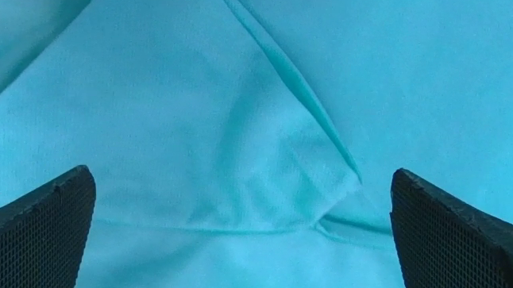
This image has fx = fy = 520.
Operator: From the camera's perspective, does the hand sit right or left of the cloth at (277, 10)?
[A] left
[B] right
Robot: A
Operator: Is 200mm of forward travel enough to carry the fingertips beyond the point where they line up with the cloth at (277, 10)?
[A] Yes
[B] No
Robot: A
